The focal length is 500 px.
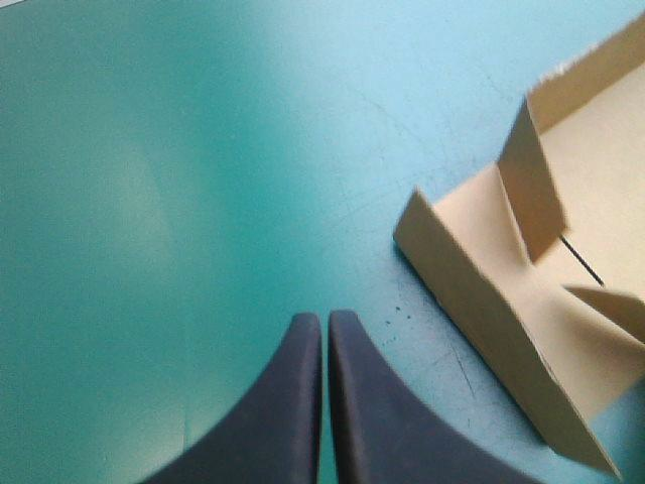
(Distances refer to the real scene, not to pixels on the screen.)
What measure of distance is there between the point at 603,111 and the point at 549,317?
0.184 m

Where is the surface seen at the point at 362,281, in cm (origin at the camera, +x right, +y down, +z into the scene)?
(3.6, 5.3, 40.8)

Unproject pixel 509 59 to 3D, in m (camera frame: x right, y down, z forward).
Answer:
(0.173, -0.143, 0.457)

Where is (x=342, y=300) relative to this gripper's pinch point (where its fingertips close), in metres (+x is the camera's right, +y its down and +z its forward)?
(0.018, 0.037, 0.285)

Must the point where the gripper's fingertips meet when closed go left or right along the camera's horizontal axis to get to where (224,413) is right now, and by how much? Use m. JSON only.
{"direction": "left", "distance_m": 0.075}

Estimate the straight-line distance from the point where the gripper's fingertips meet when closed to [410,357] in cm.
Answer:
28.3

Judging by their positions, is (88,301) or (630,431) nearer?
(630,431)

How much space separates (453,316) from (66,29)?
19.47 inches

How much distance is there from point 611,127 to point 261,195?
30.1 cm

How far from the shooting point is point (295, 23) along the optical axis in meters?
0.504

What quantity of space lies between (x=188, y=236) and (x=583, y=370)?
329mm

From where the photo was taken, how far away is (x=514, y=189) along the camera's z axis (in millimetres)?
394

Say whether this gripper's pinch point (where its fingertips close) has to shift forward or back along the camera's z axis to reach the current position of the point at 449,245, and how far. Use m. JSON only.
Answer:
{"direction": "forward", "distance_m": 0.199}

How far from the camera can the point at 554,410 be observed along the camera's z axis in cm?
30.9

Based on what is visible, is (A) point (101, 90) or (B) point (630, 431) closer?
(B) point (630, 431)

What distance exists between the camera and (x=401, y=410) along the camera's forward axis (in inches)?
2.97

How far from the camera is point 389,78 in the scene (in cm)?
46.8

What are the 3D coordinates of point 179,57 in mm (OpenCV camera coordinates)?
(-141, -162, 510)

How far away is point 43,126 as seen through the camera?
0.505m

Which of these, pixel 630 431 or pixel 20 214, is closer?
pixel 630 431

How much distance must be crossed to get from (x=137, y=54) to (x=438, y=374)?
0.423 m

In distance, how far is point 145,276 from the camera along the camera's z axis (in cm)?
43.6

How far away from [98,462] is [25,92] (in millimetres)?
371

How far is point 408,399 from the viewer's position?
0.079 meters

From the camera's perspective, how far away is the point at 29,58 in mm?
538
